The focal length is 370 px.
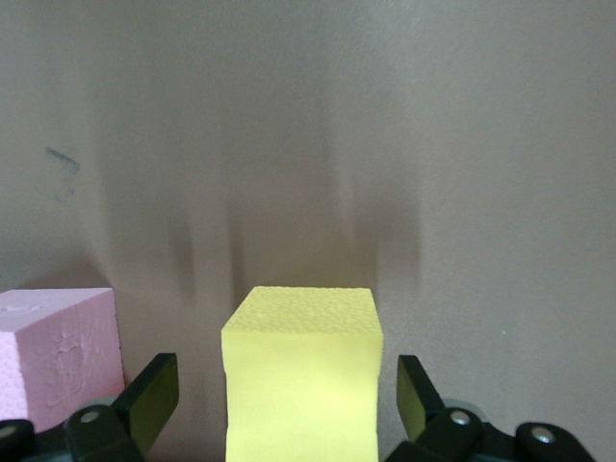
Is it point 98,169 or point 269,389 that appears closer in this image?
point 269,389

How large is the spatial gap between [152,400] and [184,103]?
13.6 centimetres

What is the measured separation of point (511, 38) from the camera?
0.559 feet

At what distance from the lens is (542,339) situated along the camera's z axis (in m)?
0.19

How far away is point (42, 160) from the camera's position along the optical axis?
0.20m

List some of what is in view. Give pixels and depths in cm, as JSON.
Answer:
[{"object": "yellow block", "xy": [300, 376], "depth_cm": 13.5}]

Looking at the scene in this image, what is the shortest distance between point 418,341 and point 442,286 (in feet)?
0.10

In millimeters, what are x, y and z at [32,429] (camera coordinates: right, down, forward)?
(-76, 53, 101)

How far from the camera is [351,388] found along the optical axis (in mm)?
136

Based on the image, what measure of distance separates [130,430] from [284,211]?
11.3 centimetres

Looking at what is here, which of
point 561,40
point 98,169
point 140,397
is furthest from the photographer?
point 98,169

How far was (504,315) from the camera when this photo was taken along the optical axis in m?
0.19

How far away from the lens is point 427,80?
175 mm

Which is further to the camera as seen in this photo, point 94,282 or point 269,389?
point 94,282

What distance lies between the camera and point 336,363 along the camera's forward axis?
135 mm

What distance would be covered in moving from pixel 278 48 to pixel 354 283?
0.12 m

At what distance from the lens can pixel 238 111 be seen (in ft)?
0.60

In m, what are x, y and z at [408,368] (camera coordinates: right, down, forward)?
(0.037, 0.050, 0.140)
